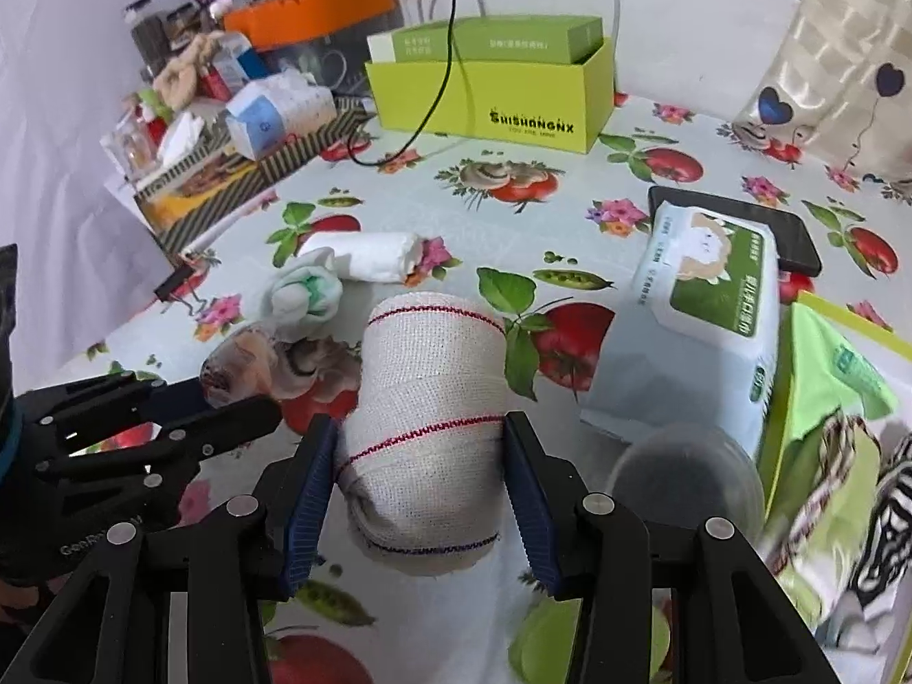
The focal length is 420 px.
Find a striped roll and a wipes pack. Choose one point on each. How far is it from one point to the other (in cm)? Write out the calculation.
Striped roll: pixel (418, 453), depth ≈ 9.9 cm
Wipes pack: pixel (689, 350), depth ≈ 16.2 cm
Offset in the image plane ≈ 12.4 cm
Depth offset = 16.2 − 9.9 = 6.3 cm
Distance = √(offset in the image plane² + depth offset²) = √(12.4² + 6.3²) = 13.9 cm
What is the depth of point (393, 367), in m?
0.112
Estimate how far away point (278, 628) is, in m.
0.169
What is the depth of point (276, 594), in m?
0.063
